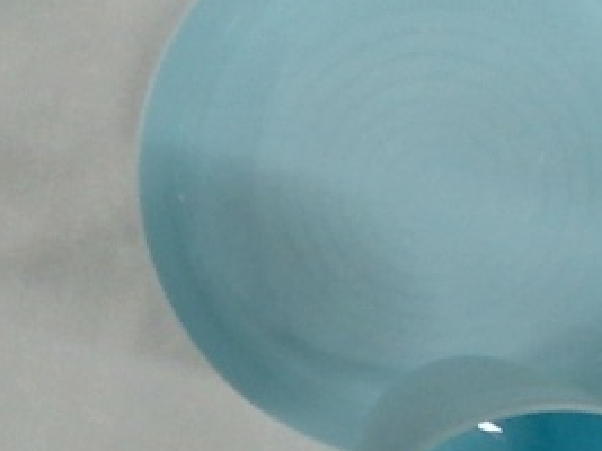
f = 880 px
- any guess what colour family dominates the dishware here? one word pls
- Blue
- which of the blue plate at [434, 136] and pixel [576, 449] does the camera see from farther away
Reply in plain English.
- It would be the blue plate at [434, 136].
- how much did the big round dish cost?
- Can't tell its price from a photo.
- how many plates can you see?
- just one
